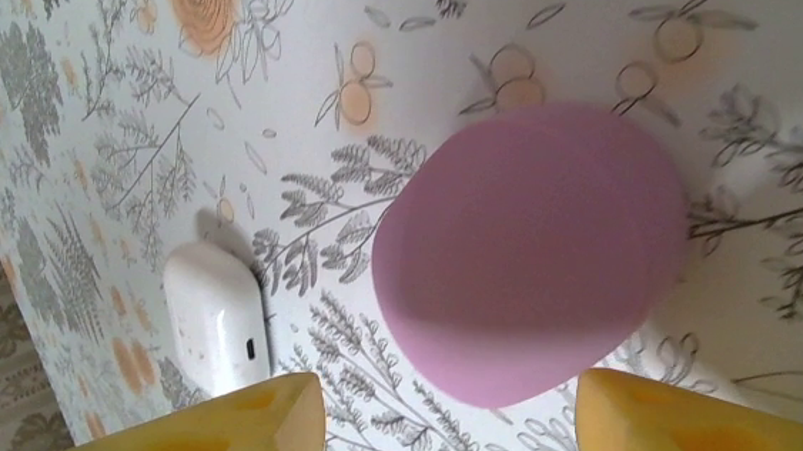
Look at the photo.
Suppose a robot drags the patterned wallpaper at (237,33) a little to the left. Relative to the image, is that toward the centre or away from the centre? Away from the centre
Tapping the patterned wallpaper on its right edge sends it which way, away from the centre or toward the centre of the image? Away from the centre
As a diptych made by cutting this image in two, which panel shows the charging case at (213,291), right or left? Left
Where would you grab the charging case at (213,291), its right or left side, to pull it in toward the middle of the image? Right
